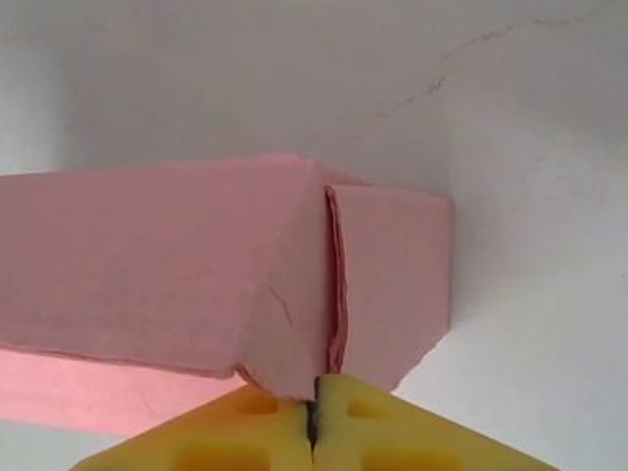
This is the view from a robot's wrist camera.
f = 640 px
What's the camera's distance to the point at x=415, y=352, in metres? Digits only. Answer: 0.159
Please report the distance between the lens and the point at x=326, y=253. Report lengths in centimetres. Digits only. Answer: 10.6
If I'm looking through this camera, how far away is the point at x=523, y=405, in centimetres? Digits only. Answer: 18.5
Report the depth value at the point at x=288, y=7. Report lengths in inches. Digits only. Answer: 8.1
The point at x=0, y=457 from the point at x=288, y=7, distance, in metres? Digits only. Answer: 0.212
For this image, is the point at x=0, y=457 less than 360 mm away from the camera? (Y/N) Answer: Y
